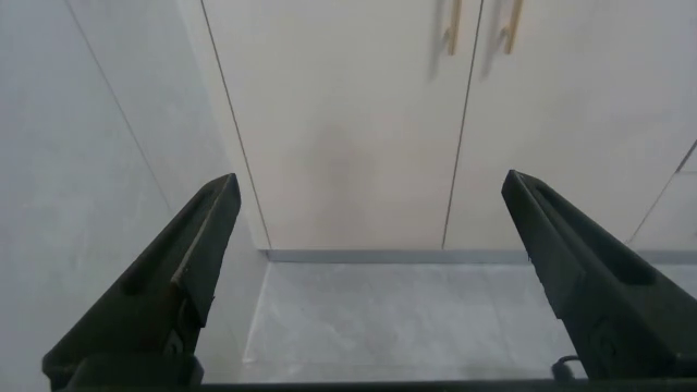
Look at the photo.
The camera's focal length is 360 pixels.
1. Depth reading at the spot at x=420, y=320?
approx. 831 millimeters
2. I'd like the distance from the camera to the spot at x=363, y=15.
approx. 515 millimeters
3. Is the spot at x=146, y=221 nearer to the point the photo was taken from than the spot at x=518, y=97?
yes
4. What distance separates the spot at x=323, y=245 from the camera?
approx. 840 millimeters
5. The spot at x=363, y=15 to the spot at x=378, y=92, how far?
approx. 121 millimeters
6. Check: the spot at x=378, y=92 nearer than 880 millimeters to camera?
yes
7. How far do you reckon the spot at x=518, y=97 is from the spot at x=146, y=221?
approx. 596 millimeters
